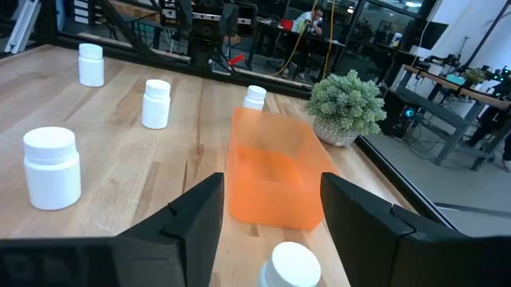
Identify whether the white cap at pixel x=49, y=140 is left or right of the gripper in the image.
left
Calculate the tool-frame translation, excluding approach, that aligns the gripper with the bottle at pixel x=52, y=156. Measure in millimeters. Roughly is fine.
left: 187mm, down: 35mm
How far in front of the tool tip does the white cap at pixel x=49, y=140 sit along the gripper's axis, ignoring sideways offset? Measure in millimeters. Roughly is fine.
around 117mm
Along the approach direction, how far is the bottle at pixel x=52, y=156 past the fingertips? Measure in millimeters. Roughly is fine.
around 110mm
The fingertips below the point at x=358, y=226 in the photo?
no
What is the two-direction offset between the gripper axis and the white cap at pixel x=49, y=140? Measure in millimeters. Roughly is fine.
left: 192mm, down: 22mm
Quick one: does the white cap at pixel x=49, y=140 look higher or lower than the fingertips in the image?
higher
